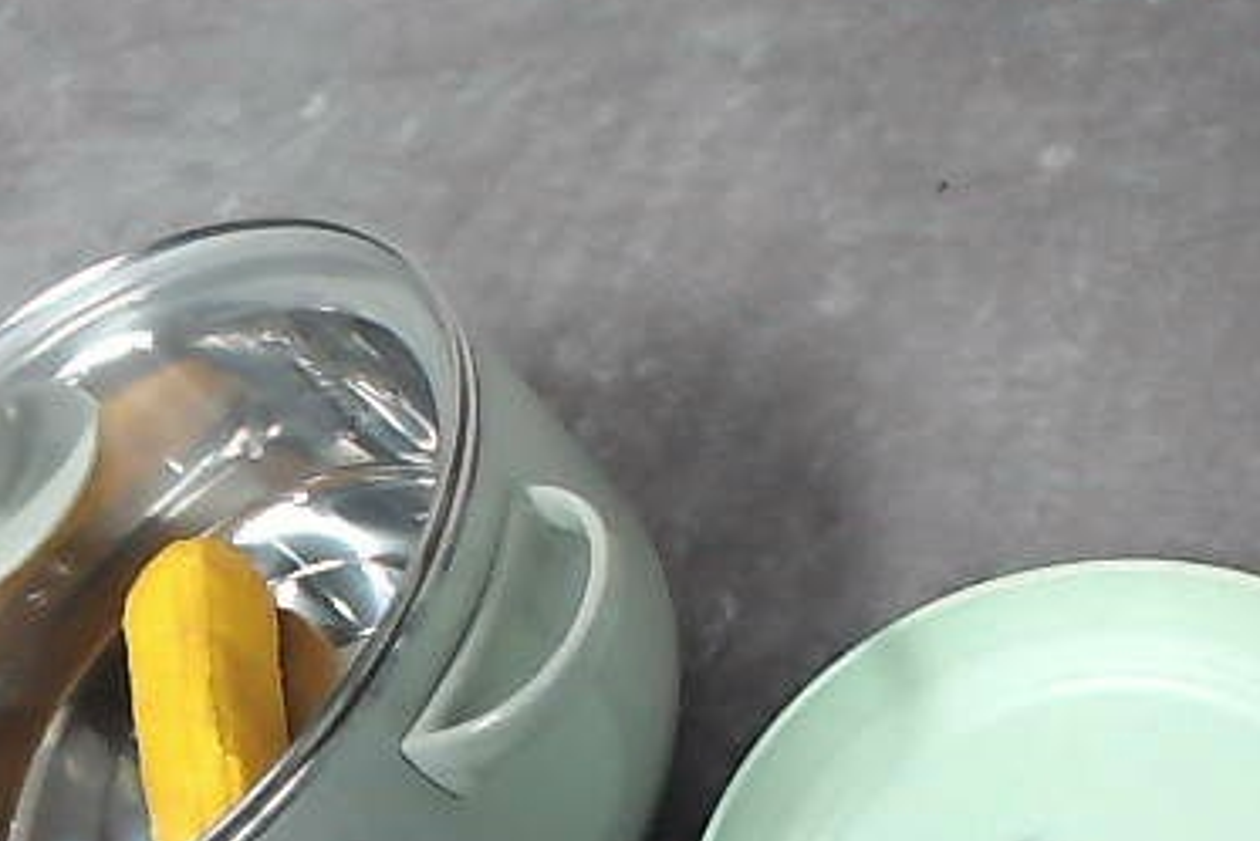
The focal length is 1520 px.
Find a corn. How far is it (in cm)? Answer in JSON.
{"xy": [204, 690], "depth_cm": 42.1}
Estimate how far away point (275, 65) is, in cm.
82.5
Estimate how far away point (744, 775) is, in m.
0.408
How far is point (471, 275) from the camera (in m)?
0.635
